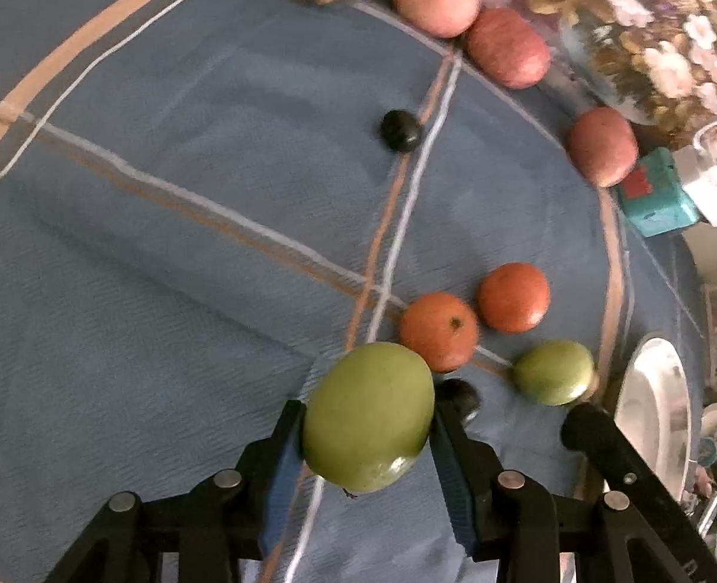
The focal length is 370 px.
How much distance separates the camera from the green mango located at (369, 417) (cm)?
9.2 centimetres

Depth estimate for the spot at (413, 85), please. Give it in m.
0.219 metres

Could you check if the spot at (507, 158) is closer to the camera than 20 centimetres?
no

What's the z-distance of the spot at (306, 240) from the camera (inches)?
6.3 inches

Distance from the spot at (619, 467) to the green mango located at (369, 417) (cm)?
11.0 centimetres

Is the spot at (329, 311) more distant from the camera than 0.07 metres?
yes

